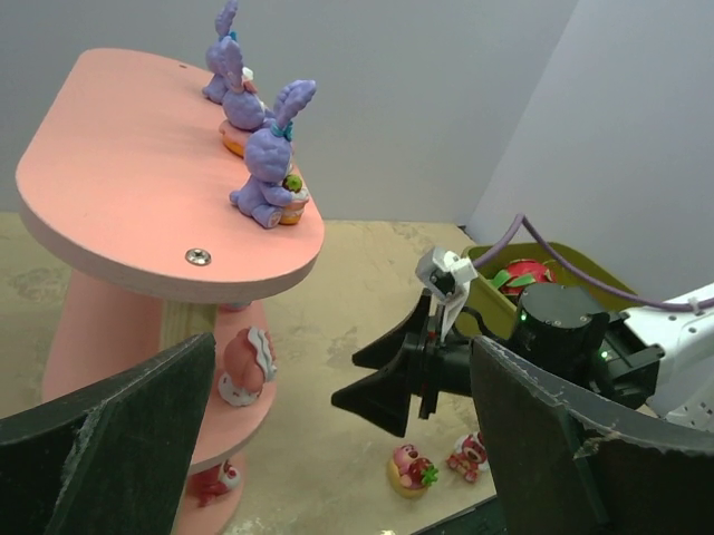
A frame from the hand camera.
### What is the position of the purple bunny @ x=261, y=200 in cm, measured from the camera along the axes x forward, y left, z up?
27.3, 6.5, 4.5

